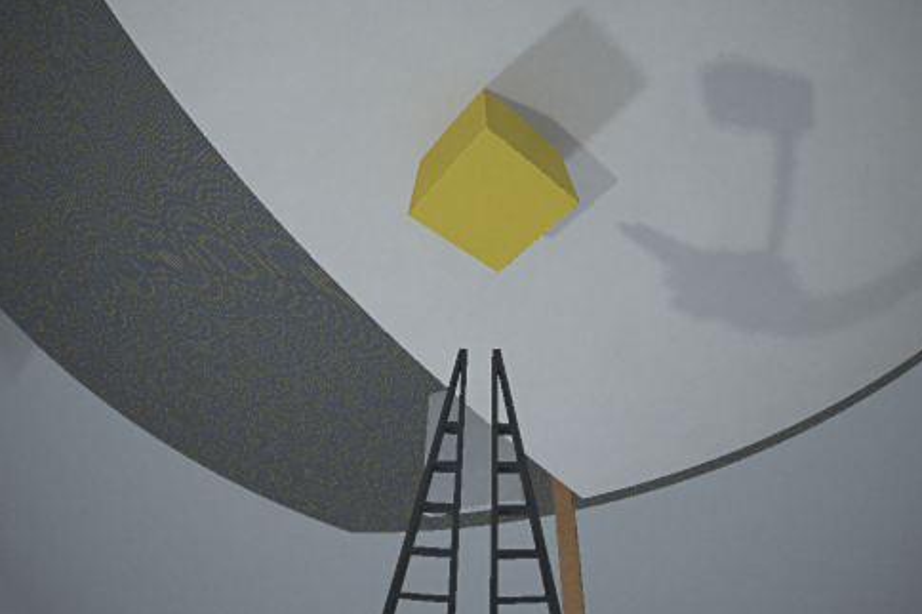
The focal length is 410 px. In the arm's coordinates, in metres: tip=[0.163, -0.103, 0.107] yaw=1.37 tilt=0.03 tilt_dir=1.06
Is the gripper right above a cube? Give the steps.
Cube: at (492, 184)
Spot straight below the gripper: (477, 206)
Offset right in the picture ≈ 0.008 m
Offset up in the picture ≈ 0.013 m
Picture right, in the arm's axes = (cos(yaw), sin(yaw)) = (cos(1.37), sin(1.37)) = (0.199, 0.980)
Picture up, in the arm's axes = (-sin(yaw), cos(yaw)) = (-0.980, 0.199)
Move = offset right × picture right + offset up × picture up = 0.008 × (0.199, 0.980) + 0.013 × (-0.980, 0.199) = (-0.011, 0.010) m
Target = tip + move = (0.163, -0.103) + (-0.011, 0.010) = (0.152, -0.093) m
Length of the move = √((-0.011)² + 0.010²) = 0.015 m
Lined up (within 0.02 m)? 0.015 < 0.02, so yes
